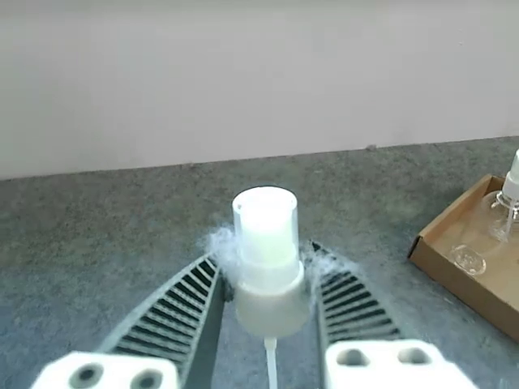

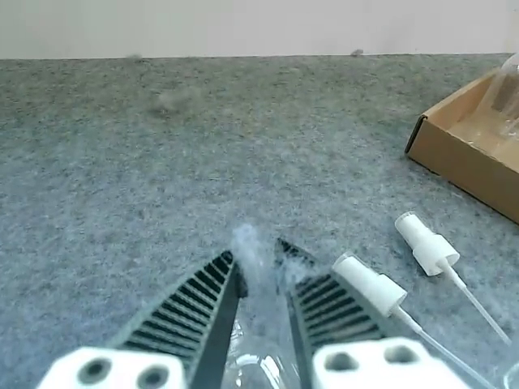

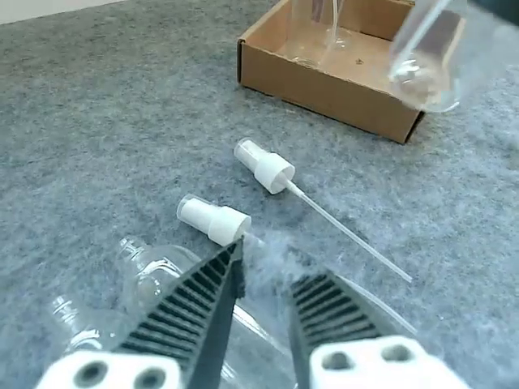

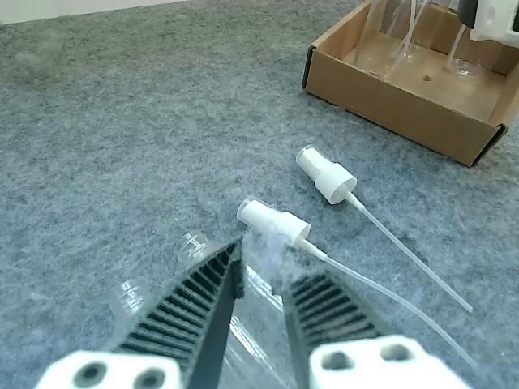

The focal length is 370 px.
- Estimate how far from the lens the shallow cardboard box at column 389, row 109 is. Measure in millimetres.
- roughly 278 millimetres
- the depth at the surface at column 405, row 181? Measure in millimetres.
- roughly 259 millimetres
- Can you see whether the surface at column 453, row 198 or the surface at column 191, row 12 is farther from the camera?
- the surface at column 191, row 12
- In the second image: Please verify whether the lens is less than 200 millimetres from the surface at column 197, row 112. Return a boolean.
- false
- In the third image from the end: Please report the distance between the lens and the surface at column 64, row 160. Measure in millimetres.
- roughly 292 millimetres
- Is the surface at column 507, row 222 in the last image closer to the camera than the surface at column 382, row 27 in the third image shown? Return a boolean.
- true
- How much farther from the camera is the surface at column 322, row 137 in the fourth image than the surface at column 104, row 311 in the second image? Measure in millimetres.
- 76 millimetres
